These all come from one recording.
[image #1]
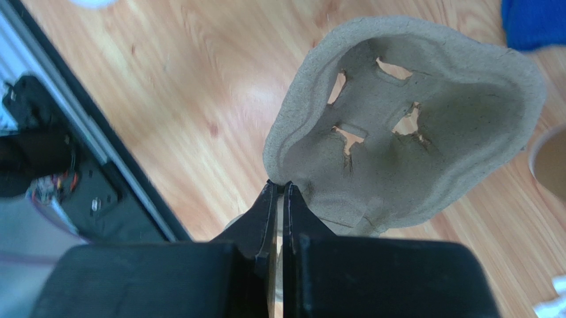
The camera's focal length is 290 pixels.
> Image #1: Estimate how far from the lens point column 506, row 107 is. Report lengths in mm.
Around 96 millimeters.
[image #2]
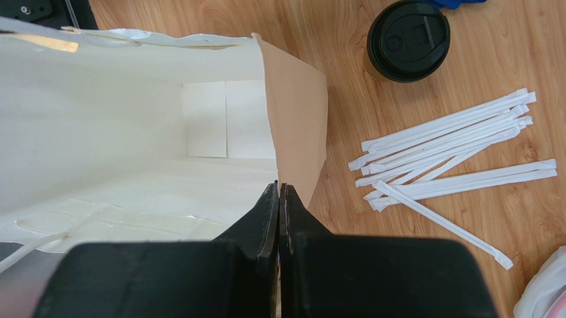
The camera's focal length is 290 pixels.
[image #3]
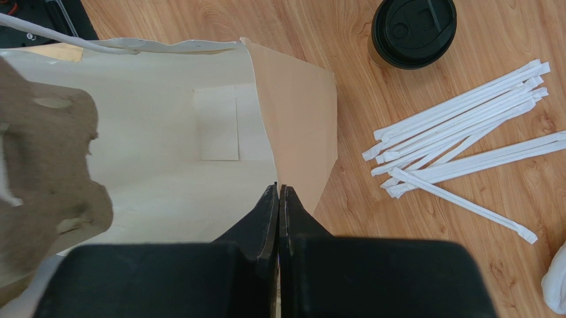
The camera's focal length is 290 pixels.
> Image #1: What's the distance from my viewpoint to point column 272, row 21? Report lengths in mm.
It's about 282 millimeters away.
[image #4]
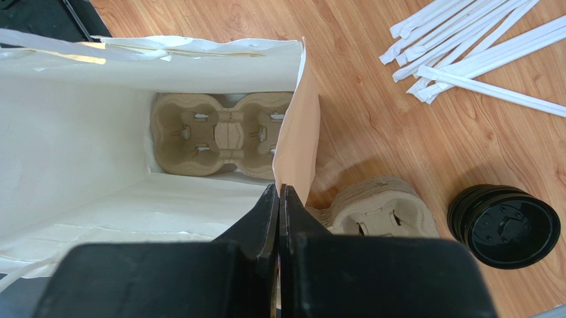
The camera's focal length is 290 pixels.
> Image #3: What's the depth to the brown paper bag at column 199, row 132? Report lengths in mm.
I'd say 397 millimeters.
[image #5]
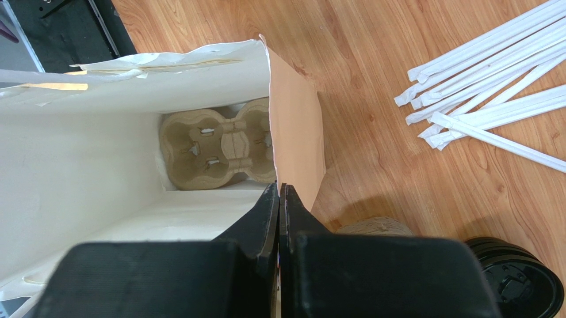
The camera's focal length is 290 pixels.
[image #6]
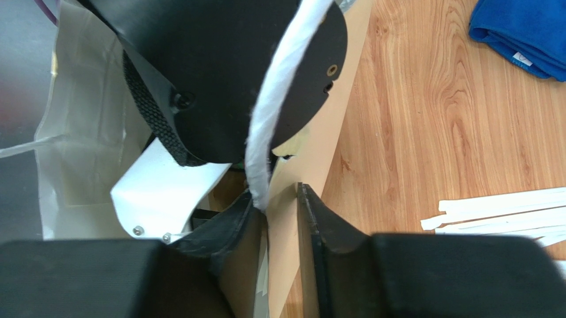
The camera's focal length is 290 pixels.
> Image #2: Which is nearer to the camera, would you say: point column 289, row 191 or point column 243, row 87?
Should be point column 289, row 191.
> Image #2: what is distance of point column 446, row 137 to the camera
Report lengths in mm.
Estimated at 411 millimeters.
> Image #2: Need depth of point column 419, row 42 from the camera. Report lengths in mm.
Roughly 306 millimeters.
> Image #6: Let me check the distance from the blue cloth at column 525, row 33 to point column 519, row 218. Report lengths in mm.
235 millimeters or so.
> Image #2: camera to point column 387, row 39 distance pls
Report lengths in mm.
I'd say 308 millimeters.
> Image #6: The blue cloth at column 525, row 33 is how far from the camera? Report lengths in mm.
Somewhere near 351 millimeters.
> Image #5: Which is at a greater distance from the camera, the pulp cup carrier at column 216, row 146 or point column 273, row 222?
The pulp cup carrier at column 216, row 146 sits farther back.
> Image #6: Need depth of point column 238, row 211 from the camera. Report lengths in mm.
Point column 238, row 211 sits about 104 millimeters away.
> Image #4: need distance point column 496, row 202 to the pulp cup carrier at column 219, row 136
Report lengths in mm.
Approximately 322 millimeters.
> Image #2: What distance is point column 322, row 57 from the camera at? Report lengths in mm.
Roughly 411 millimeters from the viewpoint.
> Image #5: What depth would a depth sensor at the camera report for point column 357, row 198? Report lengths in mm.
393 millimeters.
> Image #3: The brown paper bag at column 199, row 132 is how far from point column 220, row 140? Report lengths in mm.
About 31 millimeters apart.
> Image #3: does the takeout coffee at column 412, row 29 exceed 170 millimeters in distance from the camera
yes
